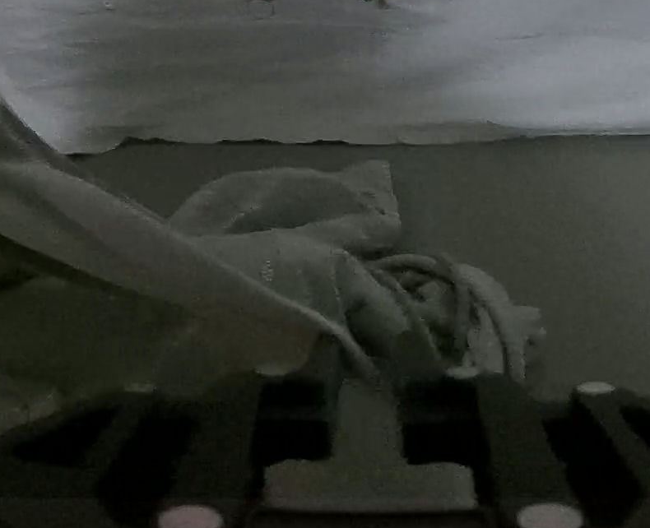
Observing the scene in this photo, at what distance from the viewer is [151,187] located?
1.968 ft

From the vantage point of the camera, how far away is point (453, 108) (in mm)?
535

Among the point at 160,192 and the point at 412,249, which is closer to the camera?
the point at 412,249

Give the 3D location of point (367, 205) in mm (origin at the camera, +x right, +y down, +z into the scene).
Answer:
(33, -45, 470)

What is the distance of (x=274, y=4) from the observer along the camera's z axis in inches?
20.48

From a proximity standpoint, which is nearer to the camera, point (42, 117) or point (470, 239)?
point (470, 239)

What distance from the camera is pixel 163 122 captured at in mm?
655

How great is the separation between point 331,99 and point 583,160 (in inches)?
9.73

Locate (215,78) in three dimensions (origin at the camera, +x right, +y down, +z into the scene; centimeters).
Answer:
(-11.4, -18.7, 59.5)

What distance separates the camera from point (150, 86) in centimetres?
62.4

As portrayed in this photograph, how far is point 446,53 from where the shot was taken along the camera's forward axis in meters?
0.50

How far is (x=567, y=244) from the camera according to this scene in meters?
0.40

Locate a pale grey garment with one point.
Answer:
[271, 247]

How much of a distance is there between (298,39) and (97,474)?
52.6 cm

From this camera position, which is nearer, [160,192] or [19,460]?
[19,460]

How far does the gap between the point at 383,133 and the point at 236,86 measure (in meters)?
0.16

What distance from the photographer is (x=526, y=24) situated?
46.1cm

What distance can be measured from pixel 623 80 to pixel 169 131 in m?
0.47
